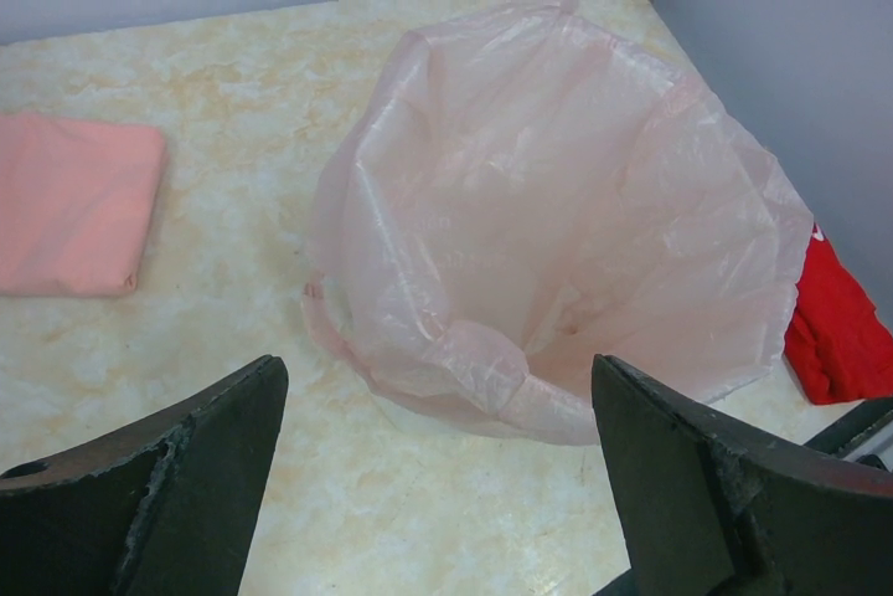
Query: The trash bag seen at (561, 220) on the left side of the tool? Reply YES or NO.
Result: NO
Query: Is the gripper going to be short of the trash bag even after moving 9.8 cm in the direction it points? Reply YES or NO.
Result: YES
